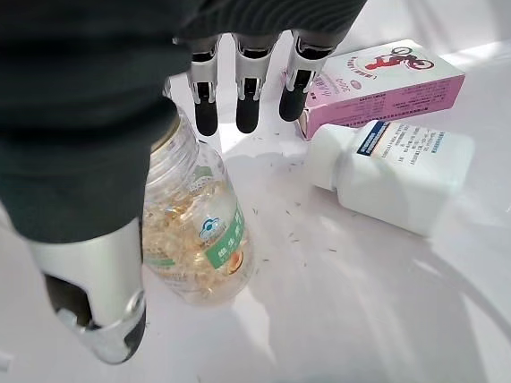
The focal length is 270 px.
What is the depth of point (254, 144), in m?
0.209
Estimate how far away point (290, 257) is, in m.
0.143
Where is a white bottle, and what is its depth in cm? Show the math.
Location: (394, 172)
Endpoints: (368, 215), (400, 123)
Apparent size = sqrt((400 - 368)^2 + (215 - 123)^2) = 97 px
True size: about 4.8 cm
Depth = focal length * true size / apparent size = 270 * 4.8 / 97 = 13.4 cm
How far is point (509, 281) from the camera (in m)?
0.116
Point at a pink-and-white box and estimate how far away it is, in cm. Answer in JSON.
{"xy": [392, 80], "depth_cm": 19.3}
